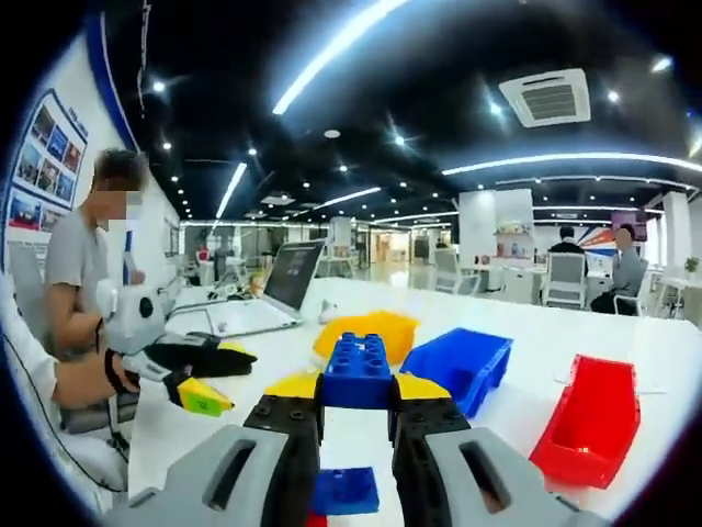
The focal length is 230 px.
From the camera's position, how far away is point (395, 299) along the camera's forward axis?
1000 millimetres

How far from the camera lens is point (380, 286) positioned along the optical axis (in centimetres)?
136.7

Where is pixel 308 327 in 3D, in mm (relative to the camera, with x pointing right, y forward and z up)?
(-132, 618, -174)

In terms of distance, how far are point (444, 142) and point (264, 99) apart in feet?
8.577

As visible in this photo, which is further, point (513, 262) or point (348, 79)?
point (513, 262)

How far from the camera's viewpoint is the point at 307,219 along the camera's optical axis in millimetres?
5204

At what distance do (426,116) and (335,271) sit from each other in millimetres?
3795

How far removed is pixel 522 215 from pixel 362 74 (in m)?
3.212

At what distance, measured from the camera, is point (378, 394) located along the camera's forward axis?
10.2 centimetres

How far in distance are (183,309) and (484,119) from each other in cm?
345.7

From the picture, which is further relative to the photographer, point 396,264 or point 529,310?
point 396,264

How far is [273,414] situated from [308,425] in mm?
13

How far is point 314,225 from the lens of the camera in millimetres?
5215

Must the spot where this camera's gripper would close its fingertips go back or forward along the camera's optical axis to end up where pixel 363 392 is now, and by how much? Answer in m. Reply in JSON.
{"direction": "back", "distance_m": 0.026}

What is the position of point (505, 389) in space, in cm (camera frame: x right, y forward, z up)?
(23.8, 27.4, -19.9)

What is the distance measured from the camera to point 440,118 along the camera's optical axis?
2430mm

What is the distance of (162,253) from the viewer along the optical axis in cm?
411.4

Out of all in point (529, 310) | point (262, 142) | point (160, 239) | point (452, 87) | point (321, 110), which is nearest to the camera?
point (529, 310)

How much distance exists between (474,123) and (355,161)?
217.4 centimetres

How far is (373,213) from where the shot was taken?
4.991m

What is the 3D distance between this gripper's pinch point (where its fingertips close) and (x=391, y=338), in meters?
0.271

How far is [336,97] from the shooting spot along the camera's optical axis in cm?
218.5

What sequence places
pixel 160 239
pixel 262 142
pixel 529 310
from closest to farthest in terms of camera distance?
pixel 529 310 → pixel 262 142 → pixel 160 239

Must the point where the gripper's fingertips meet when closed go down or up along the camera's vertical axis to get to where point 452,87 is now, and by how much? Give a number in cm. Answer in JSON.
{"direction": "up", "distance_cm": 198.8}

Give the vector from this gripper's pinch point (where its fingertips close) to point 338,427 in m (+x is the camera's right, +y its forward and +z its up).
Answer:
(-0.034, 0.108, -0.147)

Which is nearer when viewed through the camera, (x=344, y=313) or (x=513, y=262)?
(x=344, y=313)

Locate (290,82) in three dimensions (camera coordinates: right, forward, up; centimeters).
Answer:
(-72.1, 186.6, 198.5)
